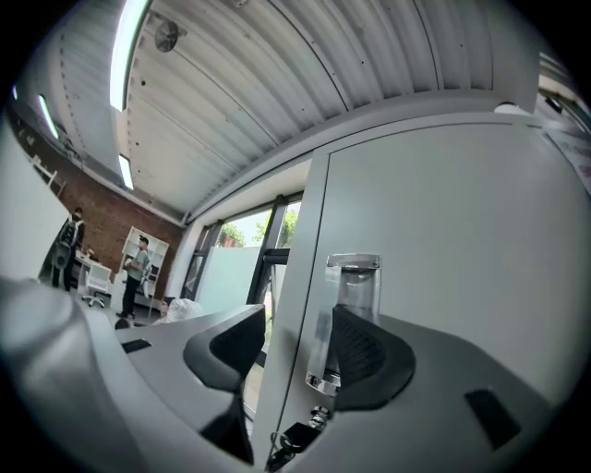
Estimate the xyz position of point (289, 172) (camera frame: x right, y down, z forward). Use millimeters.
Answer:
(-63, -591, 1186)

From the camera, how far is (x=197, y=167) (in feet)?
5.543

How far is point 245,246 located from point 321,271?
1770 millimetres

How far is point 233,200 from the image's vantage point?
1.816m

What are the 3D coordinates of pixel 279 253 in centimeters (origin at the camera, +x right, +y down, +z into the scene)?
(-14.7, 13.4, 118.1)

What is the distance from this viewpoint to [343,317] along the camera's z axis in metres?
0.075

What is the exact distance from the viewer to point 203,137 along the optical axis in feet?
3.945

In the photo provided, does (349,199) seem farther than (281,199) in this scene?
No

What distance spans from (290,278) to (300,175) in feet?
4.037

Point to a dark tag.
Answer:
(294, 434)

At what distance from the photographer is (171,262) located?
2.985 meters

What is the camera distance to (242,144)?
1.291 meters

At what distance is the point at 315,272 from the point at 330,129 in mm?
1114

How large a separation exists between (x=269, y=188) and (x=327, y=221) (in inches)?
57.58

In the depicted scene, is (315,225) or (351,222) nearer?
(351,222)

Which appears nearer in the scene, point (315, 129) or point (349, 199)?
point (349, 199)

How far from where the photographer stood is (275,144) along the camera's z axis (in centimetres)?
125.2

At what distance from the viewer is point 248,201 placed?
5.896 ft
